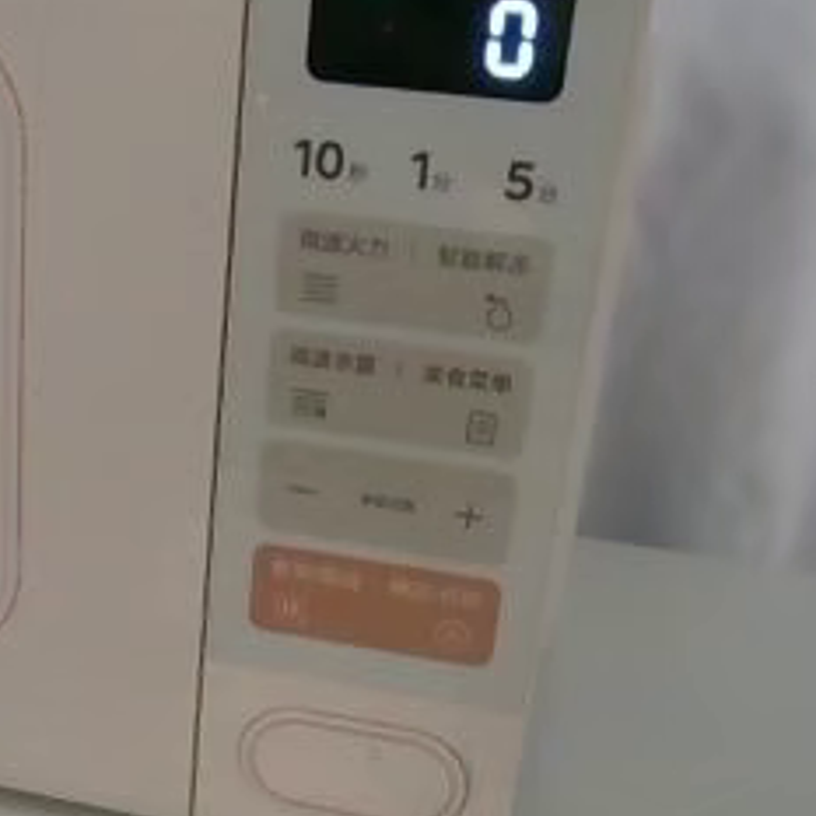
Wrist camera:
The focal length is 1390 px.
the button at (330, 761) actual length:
0.06 m
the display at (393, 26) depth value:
0.28 m
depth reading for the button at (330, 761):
0.35 m
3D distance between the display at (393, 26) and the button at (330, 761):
0.18 m
